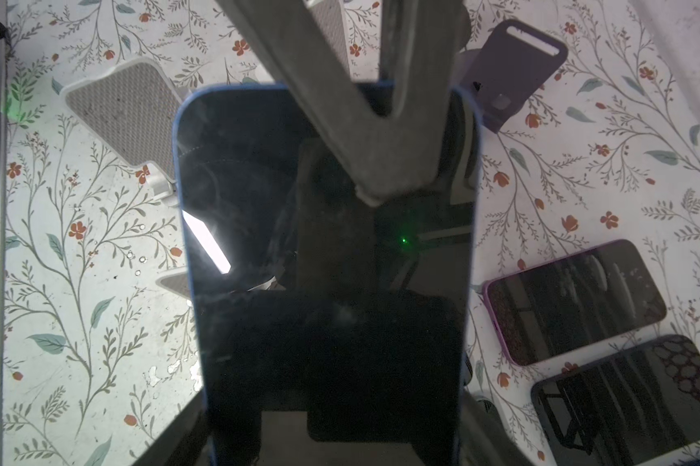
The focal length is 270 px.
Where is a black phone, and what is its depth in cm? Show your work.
Position in the image: (562, 305)
Endpoints: (495, 327), (650, 276)
Span in pixels = sqrt((650 - 495)^2 + (327 - 276)^2) = 163 px
True span ≈ 14.8 cm
Depth = focal length * true span / span in pixels = 270 * 14.8 / 163 = 24.5 cm
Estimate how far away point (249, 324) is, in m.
0.069
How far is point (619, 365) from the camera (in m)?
0.231
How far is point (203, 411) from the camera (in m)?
0.076
